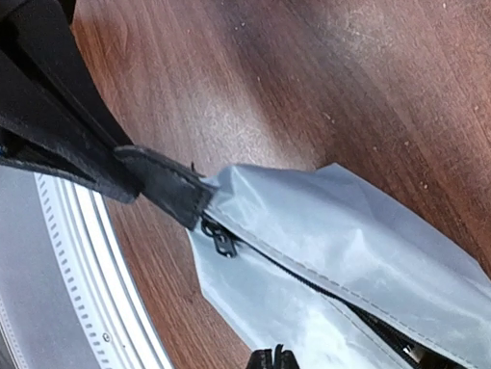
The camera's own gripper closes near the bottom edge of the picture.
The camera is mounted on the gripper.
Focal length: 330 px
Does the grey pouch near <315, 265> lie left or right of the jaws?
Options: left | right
right
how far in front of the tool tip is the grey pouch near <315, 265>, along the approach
0.018 meters.
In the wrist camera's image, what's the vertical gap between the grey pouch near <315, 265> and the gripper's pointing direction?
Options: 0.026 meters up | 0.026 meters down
0.026 meters up
